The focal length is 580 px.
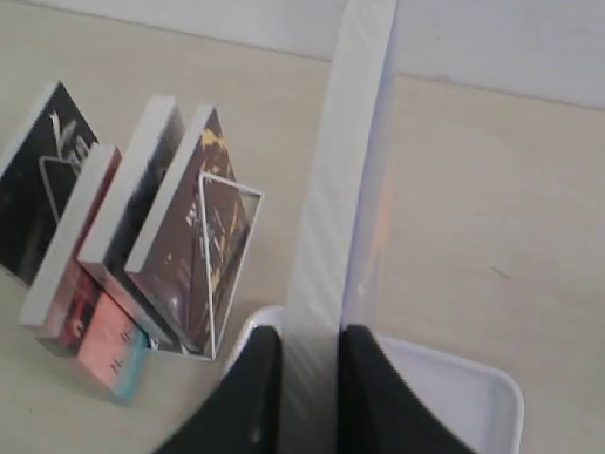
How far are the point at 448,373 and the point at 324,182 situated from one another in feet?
1.497

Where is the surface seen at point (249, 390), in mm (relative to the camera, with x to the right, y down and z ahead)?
(-8, 25, 90)

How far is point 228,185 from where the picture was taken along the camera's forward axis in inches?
20.83

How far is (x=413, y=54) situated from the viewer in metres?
0.680

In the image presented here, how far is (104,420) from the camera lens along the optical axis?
0.543 meters

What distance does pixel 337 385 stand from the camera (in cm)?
10.3

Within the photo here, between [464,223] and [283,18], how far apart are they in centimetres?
32.9

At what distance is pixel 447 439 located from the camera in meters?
0.079

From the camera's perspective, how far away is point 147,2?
2.479 feet

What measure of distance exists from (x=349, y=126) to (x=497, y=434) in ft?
1.501

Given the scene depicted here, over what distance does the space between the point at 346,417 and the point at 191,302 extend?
1.327 ft

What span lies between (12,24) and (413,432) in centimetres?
93.7

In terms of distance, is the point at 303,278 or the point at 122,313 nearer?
the point at 303,278

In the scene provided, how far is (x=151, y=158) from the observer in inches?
16.76

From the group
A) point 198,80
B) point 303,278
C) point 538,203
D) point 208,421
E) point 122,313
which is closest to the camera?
point 208,421

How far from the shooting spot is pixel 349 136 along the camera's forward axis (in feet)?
0.376

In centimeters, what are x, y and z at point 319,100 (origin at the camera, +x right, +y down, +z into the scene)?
(2.1, -15.7, 71.1)

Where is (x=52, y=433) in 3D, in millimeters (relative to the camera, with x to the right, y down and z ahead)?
(-229, 189, 543)

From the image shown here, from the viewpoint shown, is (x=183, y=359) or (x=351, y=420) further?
(x=183, y=359)

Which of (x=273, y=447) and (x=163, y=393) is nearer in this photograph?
(x=273, y=447)

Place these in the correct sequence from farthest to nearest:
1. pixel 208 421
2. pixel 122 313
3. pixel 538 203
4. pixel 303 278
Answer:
pixel 538 203 > pixel 122 313 > pixel 303 278 > pixel 208 421

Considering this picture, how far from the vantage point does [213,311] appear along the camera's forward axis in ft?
1.809

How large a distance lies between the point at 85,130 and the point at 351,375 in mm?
476
